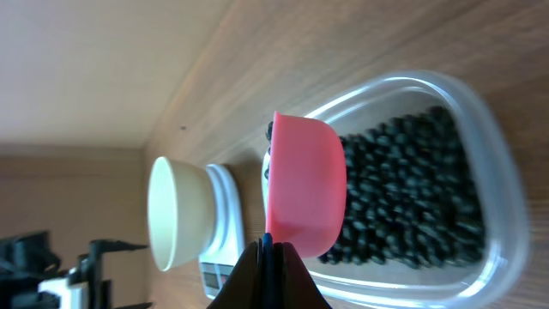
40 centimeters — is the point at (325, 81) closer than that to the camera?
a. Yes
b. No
a
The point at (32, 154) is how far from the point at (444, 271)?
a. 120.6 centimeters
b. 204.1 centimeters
a
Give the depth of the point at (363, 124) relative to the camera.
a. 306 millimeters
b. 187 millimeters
b
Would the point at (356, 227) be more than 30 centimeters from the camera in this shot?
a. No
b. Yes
a
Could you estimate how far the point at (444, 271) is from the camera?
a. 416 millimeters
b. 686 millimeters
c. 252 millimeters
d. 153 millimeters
d
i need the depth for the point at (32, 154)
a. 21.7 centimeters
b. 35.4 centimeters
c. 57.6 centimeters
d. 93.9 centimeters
d
